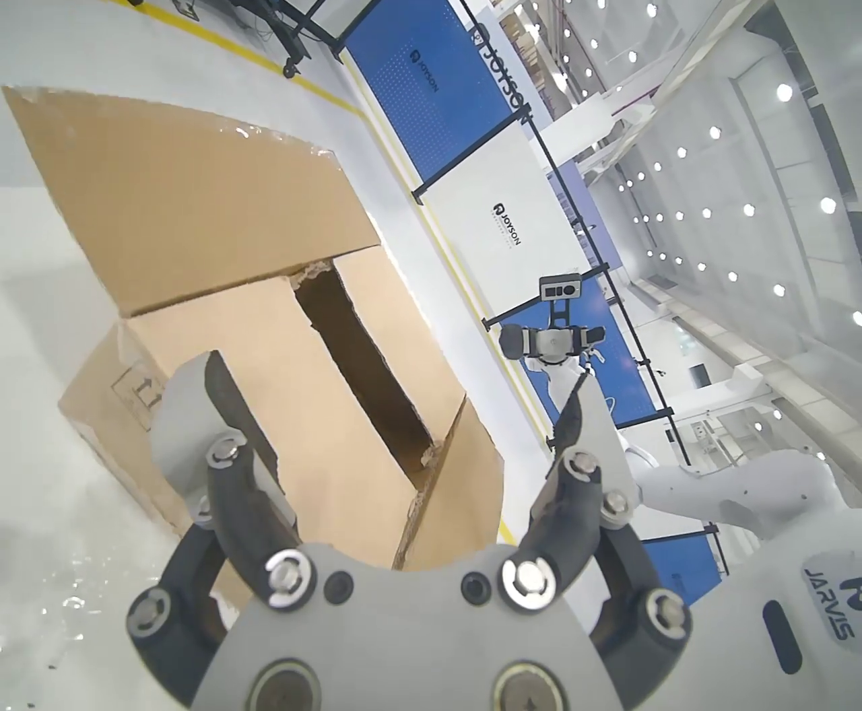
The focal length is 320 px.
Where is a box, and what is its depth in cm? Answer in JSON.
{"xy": [229, 235], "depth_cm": 20.7}
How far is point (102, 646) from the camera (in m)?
0.193
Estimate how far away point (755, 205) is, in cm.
436.9
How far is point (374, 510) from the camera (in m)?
0.244
